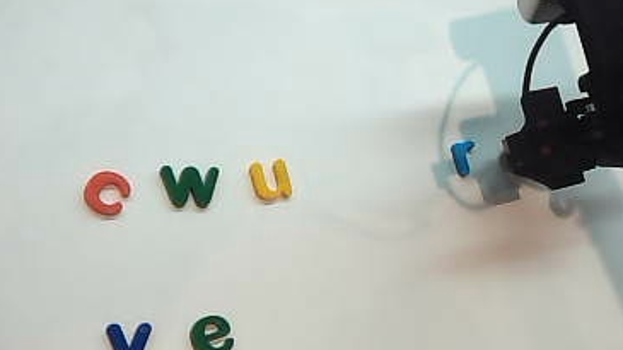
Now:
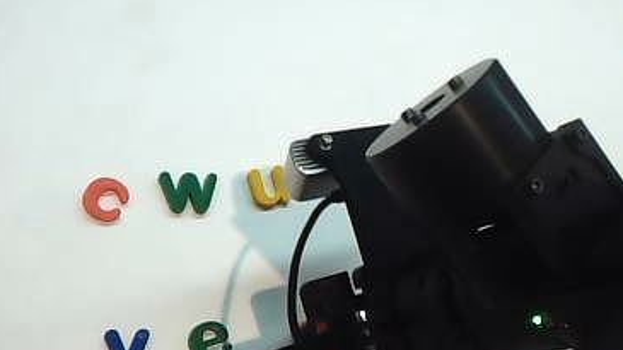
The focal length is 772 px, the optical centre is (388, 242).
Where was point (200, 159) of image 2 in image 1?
[200, 154]
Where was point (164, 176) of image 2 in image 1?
[166, 170]
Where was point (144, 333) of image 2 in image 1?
[146, 328]
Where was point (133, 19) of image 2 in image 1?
[134, 13]
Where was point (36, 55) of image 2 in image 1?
[37, 49]
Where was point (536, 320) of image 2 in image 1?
moved
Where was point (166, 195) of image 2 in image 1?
[167, 189]
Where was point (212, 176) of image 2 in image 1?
[214, 170]
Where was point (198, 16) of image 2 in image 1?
[199, 10]
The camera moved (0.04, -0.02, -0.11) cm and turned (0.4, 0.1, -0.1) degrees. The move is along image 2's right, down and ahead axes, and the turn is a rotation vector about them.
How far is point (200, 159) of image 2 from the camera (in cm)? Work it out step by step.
In image 1: (200, 154)
Lens distortion: small
With the camera's turn undone = (200, 154) rotated by (-0.4, -0.1, 0.1) degrees = (199, 159)
Disparity in x = 199 - 200 = -1 px, too small to triangulate
Depth by eye ≈ 45.8 cm
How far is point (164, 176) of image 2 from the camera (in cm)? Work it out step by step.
In image 1: (166, 170)
Lens distortion: small
With the camera's turn undone = (166, 170) rotated by (-0.4, -0.1, 0.1) degrees = (165, 175)
Disparity in x = 165 - 164 = 1 px, too small to triangulate
Depth by eye ≈ 44.3 cm
